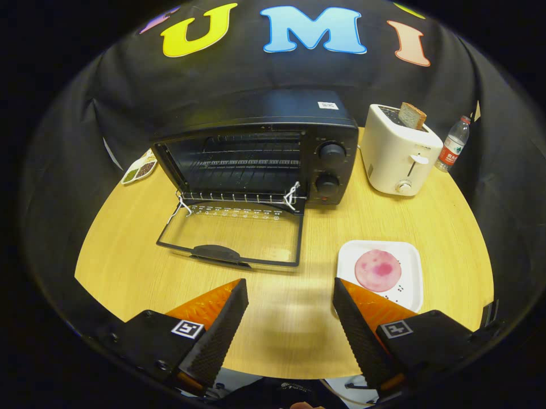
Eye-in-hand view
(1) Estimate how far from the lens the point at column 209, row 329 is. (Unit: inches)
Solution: 2.6in.
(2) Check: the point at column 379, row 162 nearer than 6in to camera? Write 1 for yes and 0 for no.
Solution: 0
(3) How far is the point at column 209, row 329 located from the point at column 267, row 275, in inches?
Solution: 7.9in.
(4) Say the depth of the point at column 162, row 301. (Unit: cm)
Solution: 22.6cm.
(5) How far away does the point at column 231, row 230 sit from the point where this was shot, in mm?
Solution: 330mm.
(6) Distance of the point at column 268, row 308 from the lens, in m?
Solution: 0.219m.
